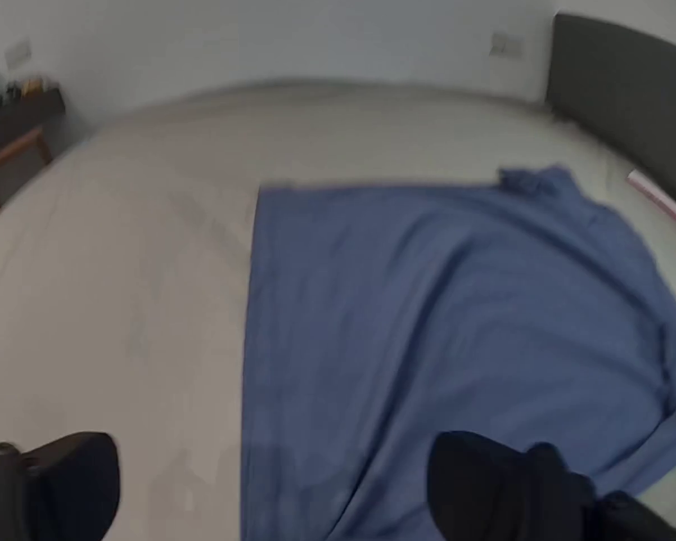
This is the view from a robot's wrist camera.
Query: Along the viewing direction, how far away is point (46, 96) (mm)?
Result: 821
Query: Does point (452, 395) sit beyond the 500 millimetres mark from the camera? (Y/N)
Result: N
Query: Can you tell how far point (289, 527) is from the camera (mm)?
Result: 162
